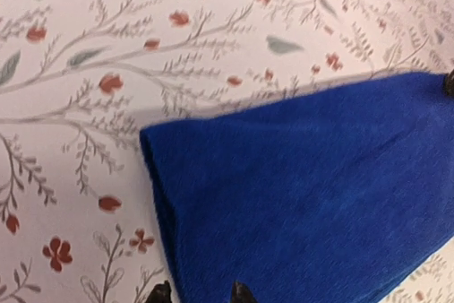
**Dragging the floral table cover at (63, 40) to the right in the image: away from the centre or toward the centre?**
Toward the centre

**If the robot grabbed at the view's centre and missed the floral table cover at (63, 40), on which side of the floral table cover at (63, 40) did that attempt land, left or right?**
Right

